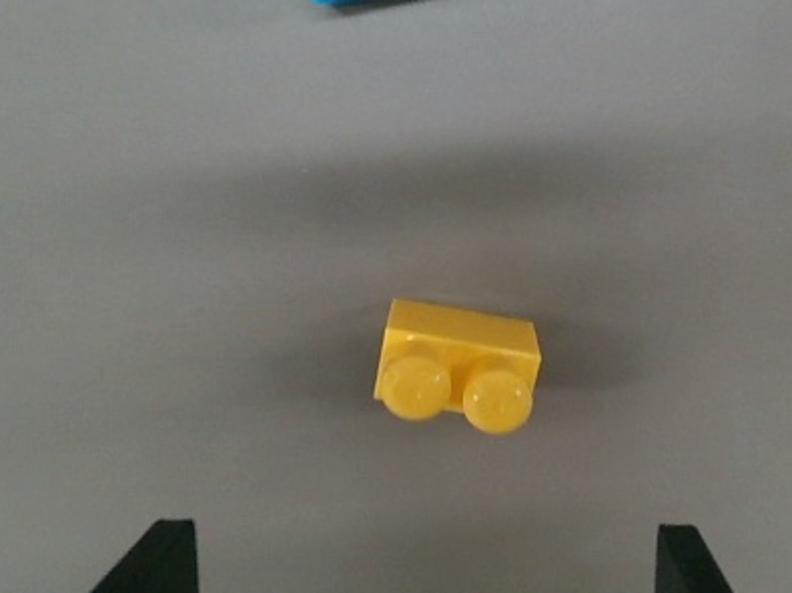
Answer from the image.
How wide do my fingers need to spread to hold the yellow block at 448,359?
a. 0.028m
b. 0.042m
b.
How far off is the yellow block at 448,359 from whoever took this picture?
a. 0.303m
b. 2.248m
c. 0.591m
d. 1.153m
a.
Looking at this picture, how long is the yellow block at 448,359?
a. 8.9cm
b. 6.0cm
b.
